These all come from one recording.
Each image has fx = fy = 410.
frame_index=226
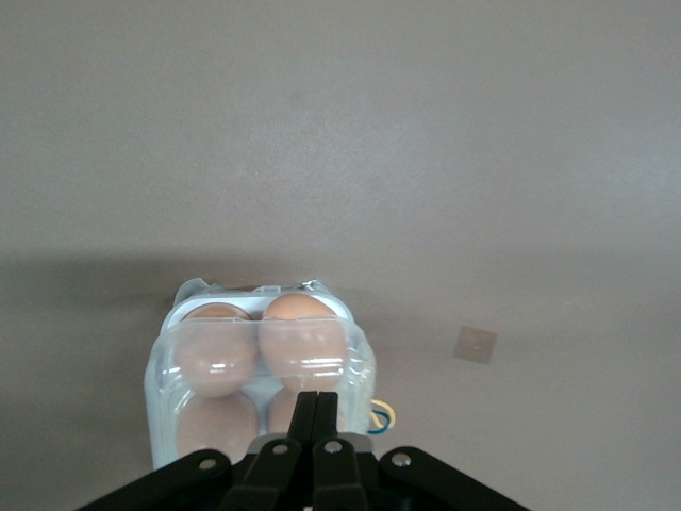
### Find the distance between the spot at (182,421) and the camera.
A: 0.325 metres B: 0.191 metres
B: 0.191 metres

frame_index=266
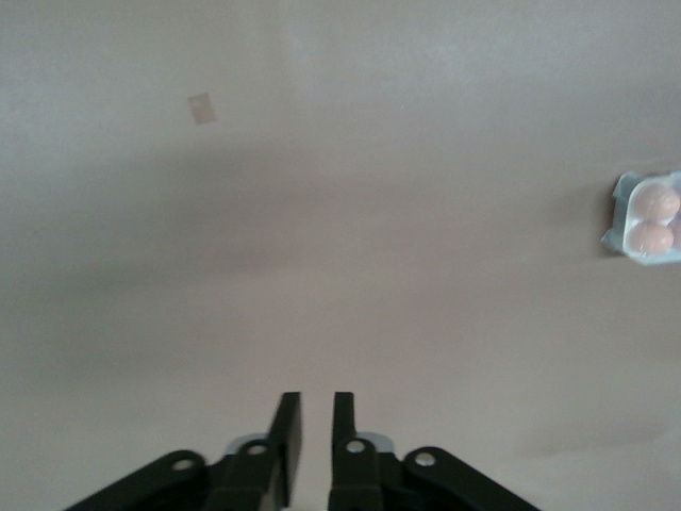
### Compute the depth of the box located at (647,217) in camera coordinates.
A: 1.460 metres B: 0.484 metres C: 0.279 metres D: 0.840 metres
B: 0.484 metres

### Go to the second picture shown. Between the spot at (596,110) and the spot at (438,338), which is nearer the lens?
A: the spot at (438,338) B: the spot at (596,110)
B: the spot at (596,110)

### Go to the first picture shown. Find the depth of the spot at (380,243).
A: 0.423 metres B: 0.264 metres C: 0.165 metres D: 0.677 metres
B: 0.264 metres

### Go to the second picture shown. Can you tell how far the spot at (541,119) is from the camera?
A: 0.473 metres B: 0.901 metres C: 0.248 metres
A: 0.473 metres

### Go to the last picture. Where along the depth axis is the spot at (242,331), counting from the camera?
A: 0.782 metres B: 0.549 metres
B: 0.549 metres

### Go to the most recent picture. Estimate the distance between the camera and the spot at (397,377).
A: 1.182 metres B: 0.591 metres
B: 0.591 metres

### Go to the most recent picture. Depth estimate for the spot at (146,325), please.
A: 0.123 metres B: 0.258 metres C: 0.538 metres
C: 0.538 metres

